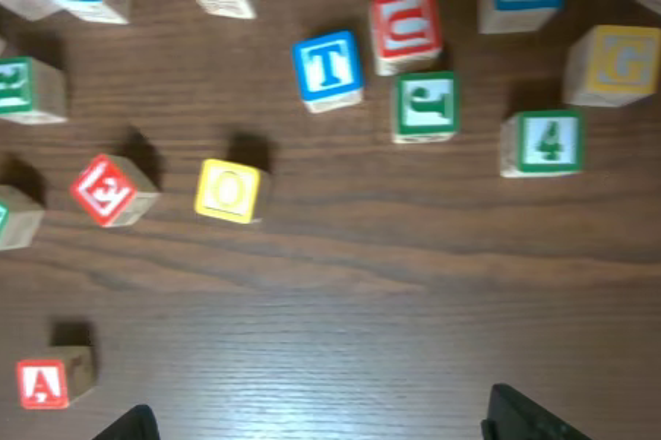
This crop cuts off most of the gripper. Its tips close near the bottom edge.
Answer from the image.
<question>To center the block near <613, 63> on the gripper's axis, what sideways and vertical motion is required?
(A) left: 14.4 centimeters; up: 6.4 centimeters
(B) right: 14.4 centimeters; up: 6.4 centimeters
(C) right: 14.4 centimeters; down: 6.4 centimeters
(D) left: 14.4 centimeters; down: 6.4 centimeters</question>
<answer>B</answer>
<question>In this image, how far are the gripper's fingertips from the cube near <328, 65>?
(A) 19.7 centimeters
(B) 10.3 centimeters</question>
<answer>A</answer>
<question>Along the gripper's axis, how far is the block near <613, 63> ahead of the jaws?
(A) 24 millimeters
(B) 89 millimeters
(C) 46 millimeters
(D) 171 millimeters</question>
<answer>D</answer>
